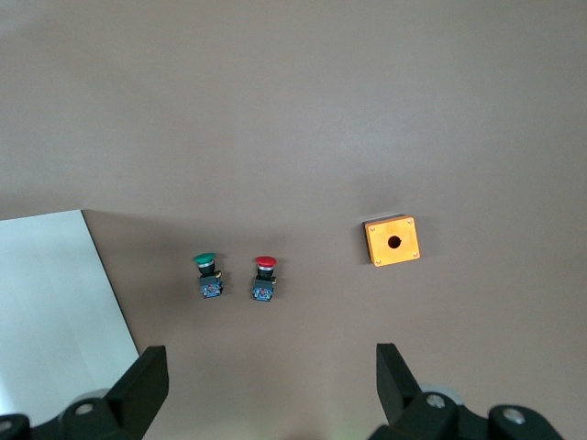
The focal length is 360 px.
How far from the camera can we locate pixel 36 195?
66.4cm

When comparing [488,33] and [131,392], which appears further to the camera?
[488,33]

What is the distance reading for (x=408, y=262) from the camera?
2.191ft

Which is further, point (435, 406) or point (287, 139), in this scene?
point (287, 139)

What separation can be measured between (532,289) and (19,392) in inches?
32.38

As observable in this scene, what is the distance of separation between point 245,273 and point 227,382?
229 millimetres

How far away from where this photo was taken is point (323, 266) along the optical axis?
0.672m

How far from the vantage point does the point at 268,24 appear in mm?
618

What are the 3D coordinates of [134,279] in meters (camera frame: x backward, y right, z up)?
(-0.682, -0.311, -0.111)

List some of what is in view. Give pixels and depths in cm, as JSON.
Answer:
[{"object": "red button", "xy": [264, 280], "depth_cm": 65.3}]

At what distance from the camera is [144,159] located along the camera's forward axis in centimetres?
65.3

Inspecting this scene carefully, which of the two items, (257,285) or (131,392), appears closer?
(131,392)

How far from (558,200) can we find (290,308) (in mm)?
536

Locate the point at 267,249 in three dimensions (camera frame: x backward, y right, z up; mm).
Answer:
(-671, -53, -53)

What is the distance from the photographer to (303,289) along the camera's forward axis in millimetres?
679

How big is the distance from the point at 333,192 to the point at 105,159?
16.82 inches

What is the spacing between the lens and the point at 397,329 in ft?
2.248

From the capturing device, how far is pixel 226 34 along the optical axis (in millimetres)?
622
